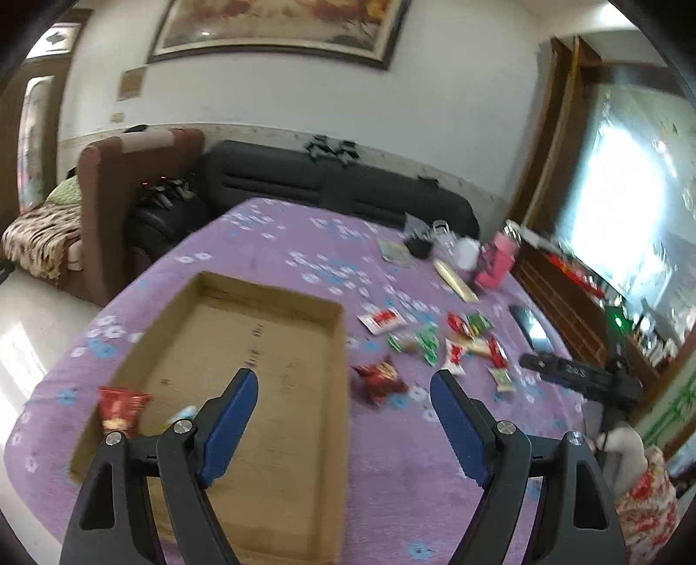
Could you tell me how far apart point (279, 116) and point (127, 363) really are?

The vector from point (279, 116) to point (127, 363) has a length of 5.8 feet.

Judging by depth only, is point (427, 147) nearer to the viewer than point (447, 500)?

No

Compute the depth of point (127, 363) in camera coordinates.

In this image, the depth of point (127, 363) is roughly 0.6 feet.

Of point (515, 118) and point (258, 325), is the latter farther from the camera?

No

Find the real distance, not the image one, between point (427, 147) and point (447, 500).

The segment joining point (427, 147) and point (447, 500) has a length of 6.1 feet.

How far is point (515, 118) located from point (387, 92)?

Going straight from point (515, 118) to point (387, 92) covers 3.2 feet.

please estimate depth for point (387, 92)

In camera coordinates, point (387, 92) has a depth of 4.3 feet.

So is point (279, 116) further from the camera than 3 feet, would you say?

Yes

